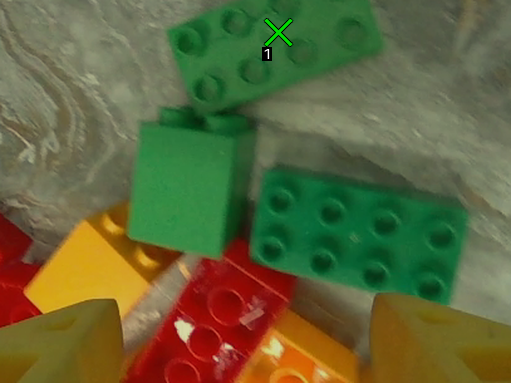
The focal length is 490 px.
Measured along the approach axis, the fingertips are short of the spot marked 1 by 3 in.
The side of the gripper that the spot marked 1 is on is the right.
